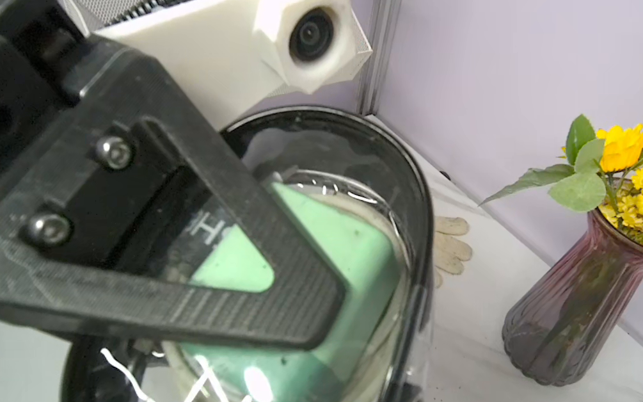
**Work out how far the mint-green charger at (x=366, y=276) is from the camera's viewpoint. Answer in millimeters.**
around 94 mm

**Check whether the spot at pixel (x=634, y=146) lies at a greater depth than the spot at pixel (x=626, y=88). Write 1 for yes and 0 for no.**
0

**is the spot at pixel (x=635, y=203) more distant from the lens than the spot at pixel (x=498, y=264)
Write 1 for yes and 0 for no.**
0

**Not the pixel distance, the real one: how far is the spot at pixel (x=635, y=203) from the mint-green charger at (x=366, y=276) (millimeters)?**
around 361 mm

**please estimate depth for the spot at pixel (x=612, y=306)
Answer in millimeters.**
around 381 mm

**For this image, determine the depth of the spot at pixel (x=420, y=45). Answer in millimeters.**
around 747 mm

